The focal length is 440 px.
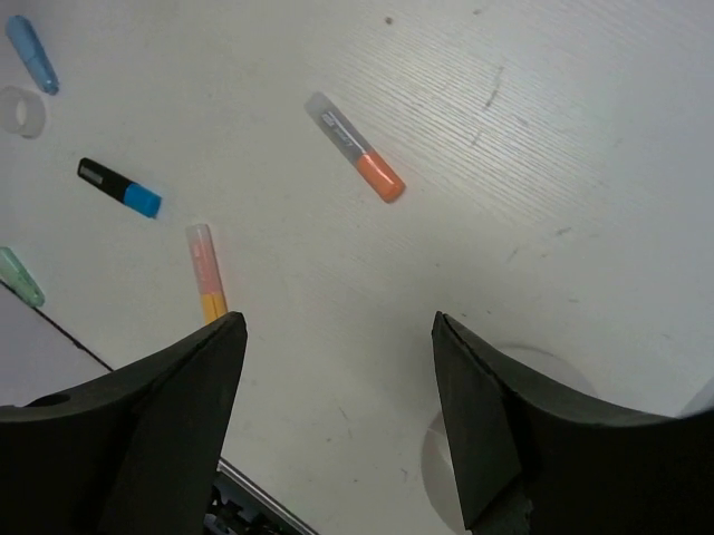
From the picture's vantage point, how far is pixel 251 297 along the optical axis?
45.6cm

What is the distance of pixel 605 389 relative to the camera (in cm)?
37.7

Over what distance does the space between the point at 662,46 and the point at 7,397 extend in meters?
0.819

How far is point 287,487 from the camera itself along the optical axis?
1.586 feet

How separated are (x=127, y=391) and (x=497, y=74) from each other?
0.372 meters

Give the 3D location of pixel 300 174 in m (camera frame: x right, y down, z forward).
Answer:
(-0.055, -0.096, 0.420)

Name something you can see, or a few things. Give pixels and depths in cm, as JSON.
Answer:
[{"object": "orange-capped marker", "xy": [357, 148], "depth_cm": 38.8}, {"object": "cup", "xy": [441, 469], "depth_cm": 38.2}]

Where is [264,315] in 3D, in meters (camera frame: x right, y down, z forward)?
(-0.096, 0.044, 0.456)

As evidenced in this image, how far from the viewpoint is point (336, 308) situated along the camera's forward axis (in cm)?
43.3

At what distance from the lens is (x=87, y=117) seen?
0.476 meters

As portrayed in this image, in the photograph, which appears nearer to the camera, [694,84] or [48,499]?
[48,499]

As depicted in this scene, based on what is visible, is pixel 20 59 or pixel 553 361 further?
pixel 20 59

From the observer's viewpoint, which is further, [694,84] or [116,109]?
[116,109]

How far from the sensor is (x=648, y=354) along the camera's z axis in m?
0.363

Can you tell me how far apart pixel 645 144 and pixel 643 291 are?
118 millimetres

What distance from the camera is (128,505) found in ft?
0.248

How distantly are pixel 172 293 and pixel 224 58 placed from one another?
0.825 feet

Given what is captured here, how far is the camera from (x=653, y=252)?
13.78 inches
